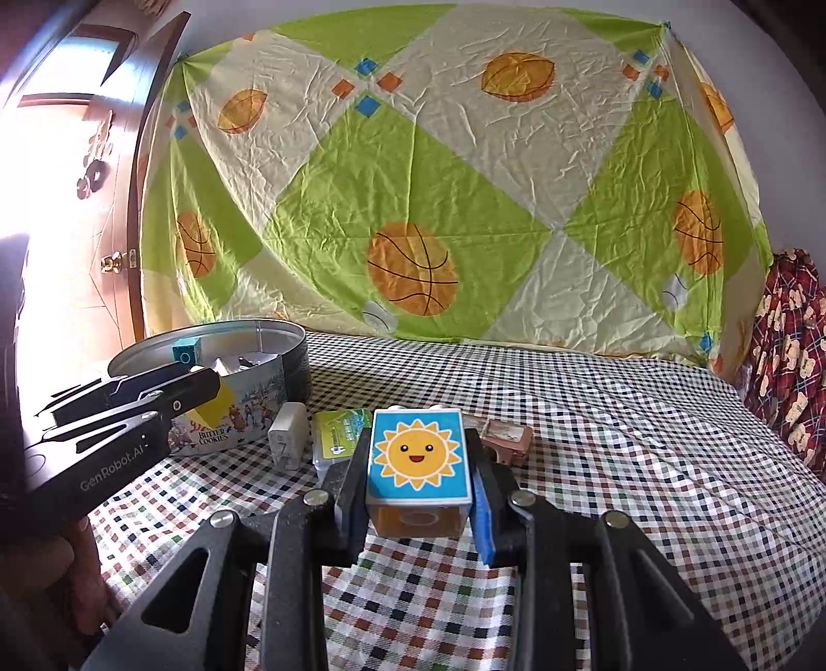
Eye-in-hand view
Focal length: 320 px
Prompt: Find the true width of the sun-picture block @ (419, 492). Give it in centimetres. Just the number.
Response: 3.0

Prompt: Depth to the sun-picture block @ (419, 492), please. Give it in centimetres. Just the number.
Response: 8.5

